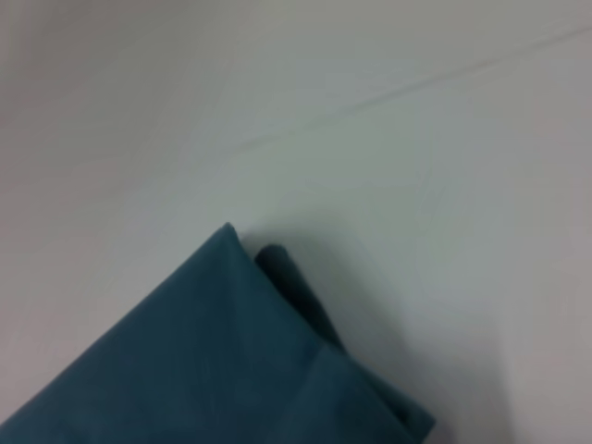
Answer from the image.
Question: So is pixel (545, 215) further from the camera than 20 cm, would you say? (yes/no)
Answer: yes

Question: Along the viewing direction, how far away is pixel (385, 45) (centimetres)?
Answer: It's roughly 38.9 cm from the lens.

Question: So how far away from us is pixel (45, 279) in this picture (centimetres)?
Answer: Roughly 43.7 cm from the viewpoint.

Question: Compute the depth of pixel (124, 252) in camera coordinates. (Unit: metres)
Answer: Depth: 0.407 m.

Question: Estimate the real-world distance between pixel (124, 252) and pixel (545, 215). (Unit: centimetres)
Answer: The distance is about 28.2 cm.

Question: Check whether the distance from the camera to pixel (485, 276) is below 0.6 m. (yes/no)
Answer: yes

